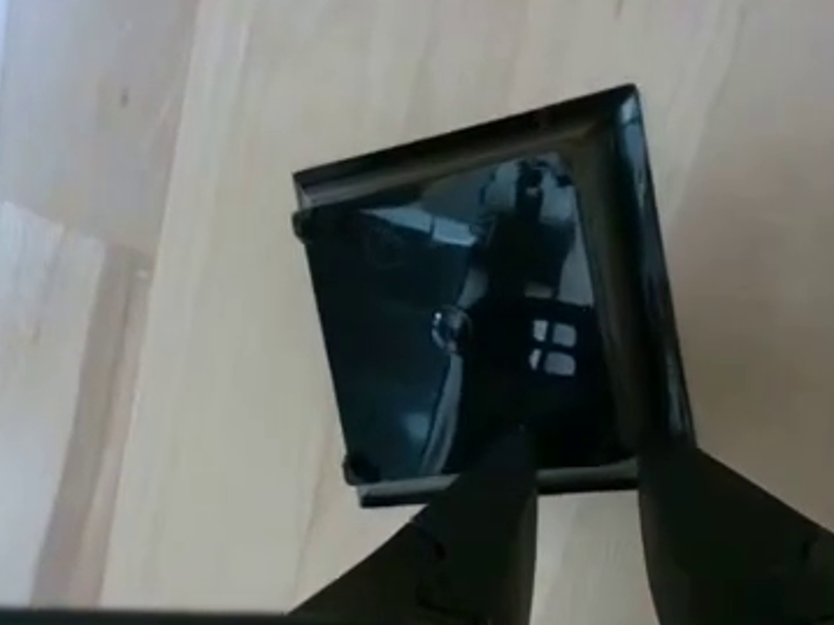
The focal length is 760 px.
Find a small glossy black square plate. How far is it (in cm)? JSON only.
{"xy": [479, 231], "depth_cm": 12.1}
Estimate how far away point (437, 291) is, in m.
0.125
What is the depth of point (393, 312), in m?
0.129
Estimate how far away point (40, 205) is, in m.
0.158
